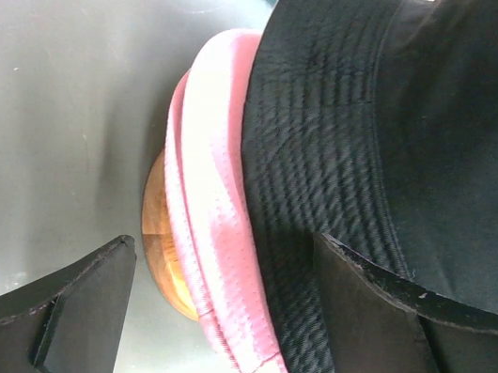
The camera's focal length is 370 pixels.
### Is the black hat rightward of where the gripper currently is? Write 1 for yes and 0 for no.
1

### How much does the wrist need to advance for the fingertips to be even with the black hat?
3.1cm

